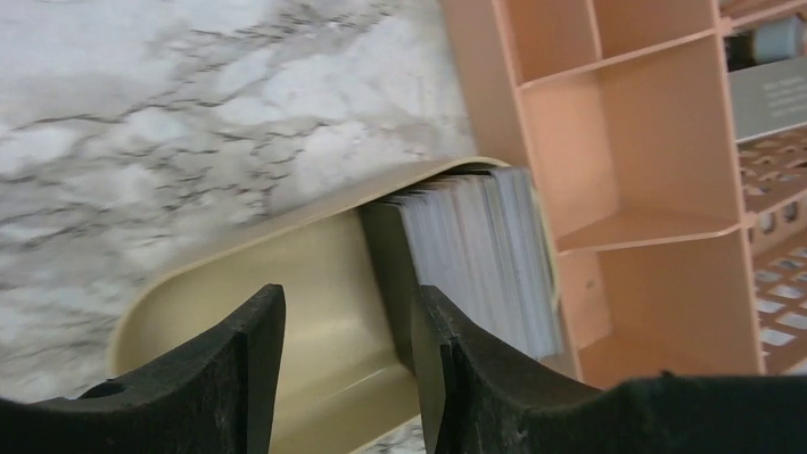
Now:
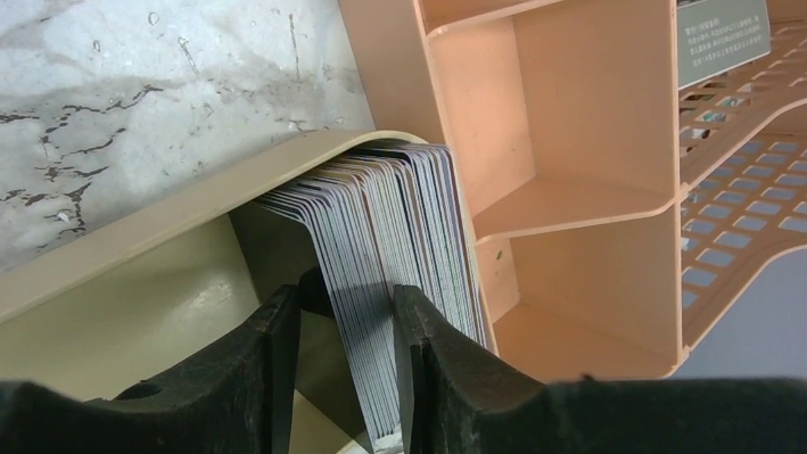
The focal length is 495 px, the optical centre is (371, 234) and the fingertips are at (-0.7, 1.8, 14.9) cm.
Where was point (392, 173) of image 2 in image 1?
[479, 184]
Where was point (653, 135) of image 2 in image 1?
[716, 170]
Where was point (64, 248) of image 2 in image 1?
[254, 226]
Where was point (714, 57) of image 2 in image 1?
[798, 109]
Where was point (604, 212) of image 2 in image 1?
[674, 233]
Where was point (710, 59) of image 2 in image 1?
[794, 111]
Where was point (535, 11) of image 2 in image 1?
[608, 70]
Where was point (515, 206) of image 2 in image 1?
[597, 229]
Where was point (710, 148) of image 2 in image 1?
[789, 187]
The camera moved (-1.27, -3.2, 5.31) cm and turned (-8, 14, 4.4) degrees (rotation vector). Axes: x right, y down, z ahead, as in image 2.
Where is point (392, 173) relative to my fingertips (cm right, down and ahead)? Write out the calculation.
Same point in image 1: (479, 184)
Lens distortion: small
Corrected for the turn = (479, 184) rotated by (8, -14, -4.4) degrees = (351, 111)
Disparity in y = 111 - 173 = -62 px
Pixels from centre = 111 - 234 = -123 px
Depth = (focal length · move down - pixels from centre · move ahead) / disparity = (495 · (-3.2) - (-123) · 5.31) / (-62) = (-1584 - (-653.13)) / (-62) = -930.87 / (-62) = 15.0 cm
Right of the camera = (x - centre x) · depth / focal length = (392 - 371) · 15.0 / 495 = 0.6 cm
Down from the camera = (y - centre y) · depth / focal length = (173 - 234) · 15.0 / 495 = -1.8 cm
Offset = (right, down, depth) - fingertips = (0.6, -1.8, 15.0) - (-0.7, 1.8, 14.9) = (1.3, -3.6, 0.1) cm
Between the fingers? no
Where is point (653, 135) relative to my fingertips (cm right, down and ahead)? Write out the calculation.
Same point in image 1: (716, 170)
Lens distortion: small
Corrected for the turn = (716, 170) rotated by (8, -14, -4.4) degrees = (559, 91)
Disparity in x = 559 - 653 = -94 px
Pixels from centre = 559 - 371 = 188 px
Depth = (focal length · move right - pixels from centre · move ahead) / disparity = (495 · (-1.27) - 188 · 5.31) / (-94) = (-628.65 - 998.28) / (-94) = -1626.93 / (-94) = 17.3 cm
Right of the camera = (x - centre x) · depth / focal length = (653 - 371) · 17.3 / 495 = 9.9 cm
Down from the camera = (y - centre y) · depth / focal length = (135 - 234) · 17.3 / 495 = -3.5 cm
Offset = (right, down, depth) - fingertips = (9.9, -3.5, 17.3) - (-0.7, 1.8, 14.9) = (10.6, -5.3, 2.4) cm
Between the fingers? no
